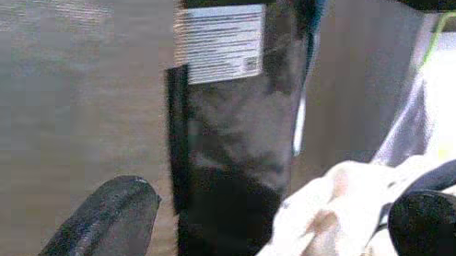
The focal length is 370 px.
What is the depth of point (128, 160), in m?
0.26
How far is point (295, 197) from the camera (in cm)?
27.4
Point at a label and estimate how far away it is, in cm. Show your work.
Pixel: (222, 43)
Edge pixels: (222, 7), (226, 80)
Apparent size = sqrt((226 - 222)^2 + (80 - 7)^2) = 73 px
True size: about 4.7 cm
Distance = focal length * true size / apparent size = 370 * 4.7 / 73 = 23.8 cm
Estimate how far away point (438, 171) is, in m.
0.21
